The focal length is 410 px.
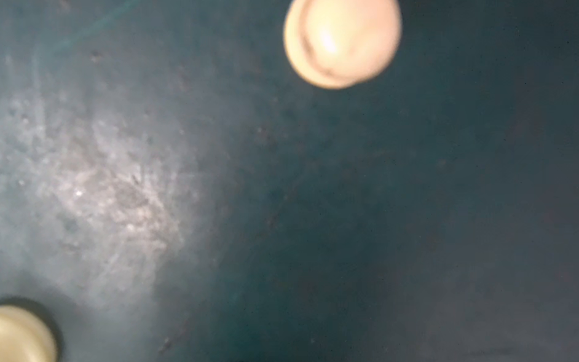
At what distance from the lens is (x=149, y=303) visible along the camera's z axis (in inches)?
3.39

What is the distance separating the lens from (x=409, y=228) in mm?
86

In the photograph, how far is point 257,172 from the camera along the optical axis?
0.08 m

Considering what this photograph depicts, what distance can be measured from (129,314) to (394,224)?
0.194ft

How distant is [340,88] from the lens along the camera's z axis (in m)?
0.08

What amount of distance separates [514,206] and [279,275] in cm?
4.6

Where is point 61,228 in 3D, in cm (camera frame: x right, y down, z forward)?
(-4.8, 0.9, 8.1)

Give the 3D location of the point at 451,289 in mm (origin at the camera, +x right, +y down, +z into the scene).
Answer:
(32, 21, 89)

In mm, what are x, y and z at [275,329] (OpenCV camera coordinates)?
(-3, 30, 89)

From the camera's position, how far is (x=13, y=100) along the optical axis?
75 mm

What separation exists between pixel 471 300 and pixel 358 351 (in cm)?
2.5

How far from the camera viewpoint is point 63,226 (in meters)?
0.08

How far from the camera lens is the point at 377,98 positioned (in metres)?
0.08

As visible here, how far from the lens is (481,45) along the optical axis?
0.08 metres

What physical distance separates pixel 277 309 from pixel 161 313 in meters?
0.03

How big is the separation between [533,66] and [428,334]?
5.1 cm

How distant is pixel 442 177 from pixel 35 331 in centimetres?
8.8

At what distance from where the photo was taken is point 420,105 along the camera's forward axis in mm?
81
